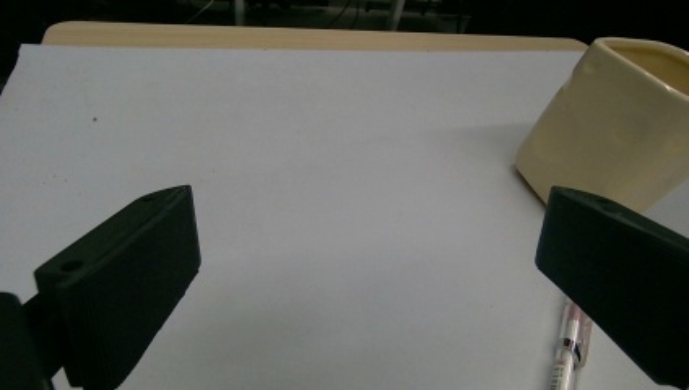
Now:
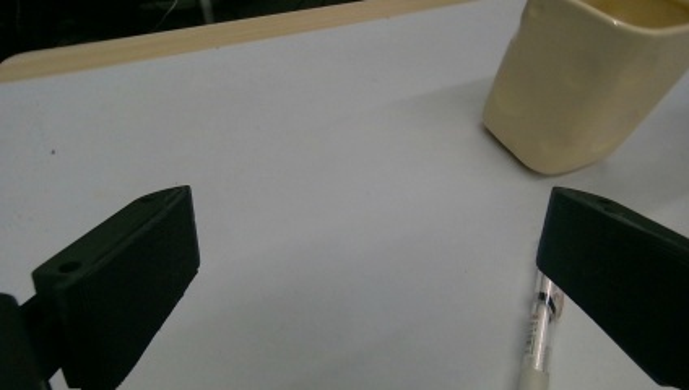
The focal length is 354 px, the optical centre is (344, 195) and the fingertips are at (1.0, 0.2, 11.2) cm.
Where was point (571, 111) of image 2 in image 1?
[611, 166]
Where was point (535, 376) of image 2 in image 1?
out of view
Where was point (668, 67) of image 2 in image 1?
out of view
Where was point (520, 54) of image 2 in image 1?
[567, 105]
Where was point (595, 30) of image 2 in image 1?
[648, 93]
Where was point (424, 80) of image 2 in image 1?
[461, 115]
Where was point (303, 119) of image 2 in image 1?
[341, 131]
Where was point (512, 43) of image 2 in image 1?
[560, 93]
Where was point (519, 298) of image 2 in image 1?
[543, 341]
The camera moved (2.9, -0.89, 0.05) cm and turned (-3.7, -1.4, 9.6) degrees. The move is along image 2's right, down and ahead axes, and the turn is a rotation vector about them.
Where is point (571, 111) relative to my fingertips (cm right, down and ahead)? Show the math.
In image 1: (611, 166)
Lens distortion: small
Corrected for the turn = (611, 166) rotated by (3.7, 1.4, -9.6) degrees = (617, 96)
Shift in x = 617 - 571 = 46 px
Pixels from centre = 617 - 344 = 273 px
Depth = (focal length * move right - pixels from centre * move ahead) / shift = (354 * 2.9 - 273 * 0.05) / 46 = (1026.6 - 13.65) / 46 = 1012.95 / 46 = 22.0 cm
Right of the camera: about 14.3 cm
Down from the camera: about -5.3 cm
From the fingertips = (right, down, depth) - fingertips = (14.3, -5.3, 22.0) - (1.0, 0.2, 11.2) = (13.3, -5.5, 10.8) cm
Would the fingertips close on that exact spot? no
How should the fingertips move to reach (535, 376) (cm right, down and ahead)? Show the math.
In image 1: out of view, so can't triangulate
Depth: about 17.1 cm
Right of the camera: about 9.3 cm
Down from the camera: about 8.9 cm
From the fingertips = (right, down, depth) - fingertips = (9.3, 8.9, 17.1) - (1.0, 0.2, 11.2) = (8.3, 8.7, 5.9) cm
Would the fingertips close on that exact spot? no
